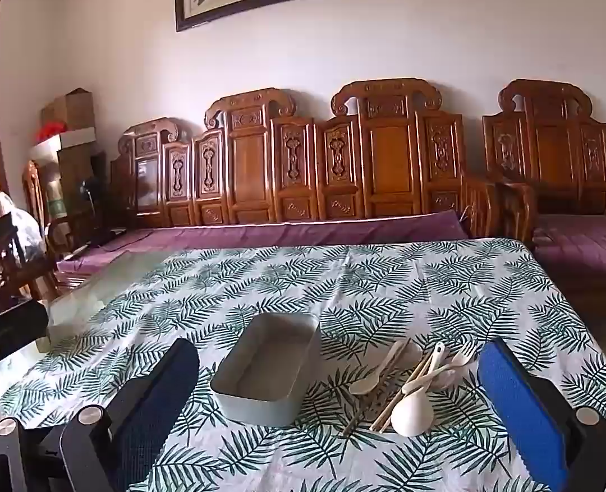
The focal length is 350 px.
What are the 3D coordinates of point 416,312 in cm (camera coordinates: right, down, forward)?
(21.6, 12.9, 63.2)

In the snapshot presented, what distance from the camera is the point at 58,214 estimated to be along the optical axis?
179.3cm

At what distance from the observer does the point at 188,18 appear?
160.4 cm

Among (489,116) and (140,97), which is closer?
(489,116)

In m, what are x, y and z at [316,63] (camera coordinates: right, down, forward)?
(0.047, -0.908, 1.550)

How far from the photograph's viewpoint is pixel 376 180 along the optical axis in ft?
5.116

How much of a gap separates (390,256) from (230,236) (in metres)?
0.908

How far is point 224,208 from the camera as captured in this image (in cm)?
181.0

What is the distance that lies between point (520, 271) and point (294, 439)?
2.081 feet

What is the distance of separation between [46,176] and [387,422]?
92.06 inches

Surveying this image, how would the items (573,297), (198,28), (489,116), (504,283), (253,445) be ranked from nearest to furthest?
(253,445), (504,283), (573,297), (489,116), (198,28)

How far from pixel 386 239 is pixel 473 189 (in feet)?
1.264

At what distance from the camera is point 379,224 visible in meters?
1.460

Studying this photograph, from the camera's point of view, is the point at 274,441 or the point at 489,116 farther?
the point at 489,116

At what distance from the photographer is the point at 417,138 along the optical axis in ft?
4.823

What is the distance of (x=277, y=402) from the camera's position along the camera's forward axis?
0.403m

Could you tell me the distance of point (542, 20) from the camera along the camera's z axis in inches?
44.04
